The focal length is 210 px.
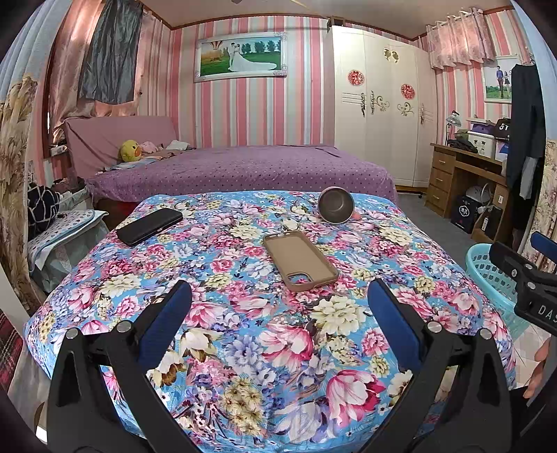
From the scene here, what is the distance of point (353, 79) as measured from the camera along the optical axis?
2.039m

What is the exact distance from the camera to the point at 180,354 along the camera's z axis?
0.169 m

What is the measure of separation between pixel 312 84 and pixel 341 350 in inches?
126.15

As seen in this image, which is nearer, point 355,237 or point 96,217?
point 355,237

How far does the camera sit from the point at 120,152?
60.94 inches

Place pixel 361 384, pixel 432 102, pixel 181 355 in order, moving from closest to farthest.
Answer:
1. pixel 361 384
2. pixel 181 355
3. pixel 432 102

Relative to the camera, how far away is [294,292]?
0.266 m

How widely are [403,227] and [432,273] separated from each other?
0.155 meters

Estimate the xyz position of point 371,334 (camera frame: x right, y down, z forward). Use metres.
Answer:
(0.101, 0.121, 0.194)

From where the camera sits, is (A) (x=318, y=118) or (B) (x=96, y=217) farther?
(A) (x=318, y=118)

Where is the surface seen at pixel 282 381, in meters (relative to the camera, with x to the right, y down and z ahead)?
(0.004, 0.140, 0.151)

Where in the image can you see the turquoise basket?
[494,279]

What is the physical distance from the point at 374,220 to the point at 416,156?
2.683 m

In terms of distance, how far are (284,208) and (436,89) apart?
3255 mm

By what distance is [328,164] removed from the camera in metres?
1.210

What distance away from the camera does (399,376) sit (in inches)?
5.58

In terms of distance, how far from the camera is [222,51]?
231.6 centimetres

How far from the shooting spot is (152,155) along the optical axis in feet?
6.247
